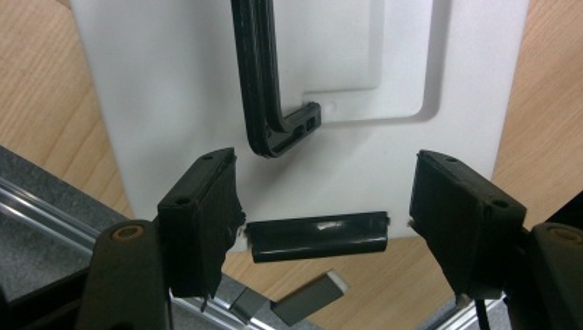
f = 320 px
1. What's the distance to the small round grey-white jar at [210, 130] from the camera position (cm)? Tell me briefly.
I don't see a small round grey-white jar.
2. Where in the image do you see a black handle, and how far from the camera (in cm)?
[261, 83], 8.6 cm
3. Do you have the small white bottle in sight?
no
